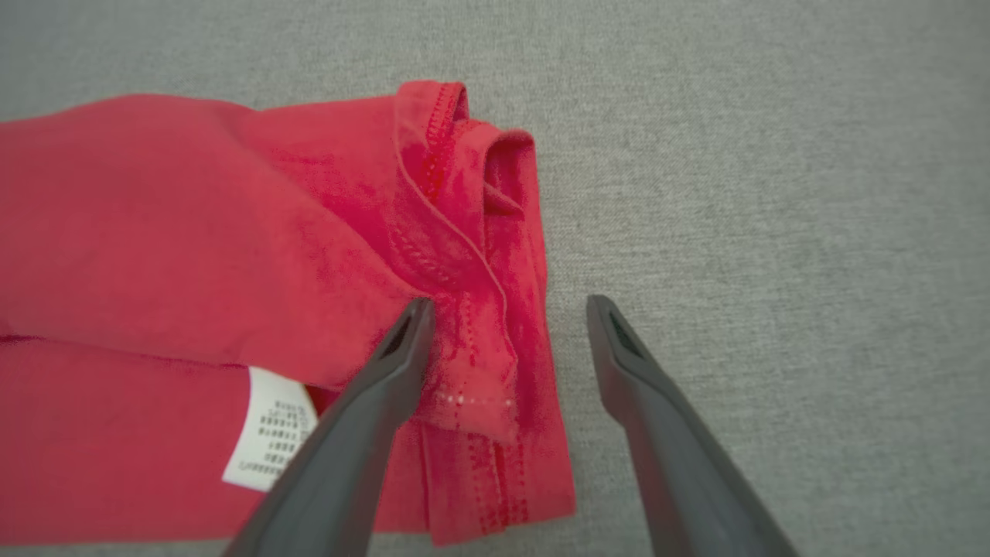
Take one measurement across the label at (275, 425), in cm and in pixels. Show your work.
True size ≈ 2.9 cm
Endpoints: (259, 490), (287, 378)
Size in the image = √((287 − 259)² + (490 − 378)²) = 115 px
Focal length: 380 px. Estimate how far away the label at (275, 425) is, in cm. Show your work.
Depth = focal length × true size ÷ size in the image = 380 × 2.9 ÷ 115 = 9.6 cm
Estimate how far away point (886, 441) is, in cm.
9.6
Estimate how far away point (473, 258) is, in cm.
10.3
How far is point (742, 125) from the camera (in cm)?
13.1
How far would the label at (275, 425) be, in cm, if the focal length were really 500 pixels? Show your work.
Depth = focal length × true size ÷ size in the image = 500 × 2.9 ÷ 115 = 12.6 cm
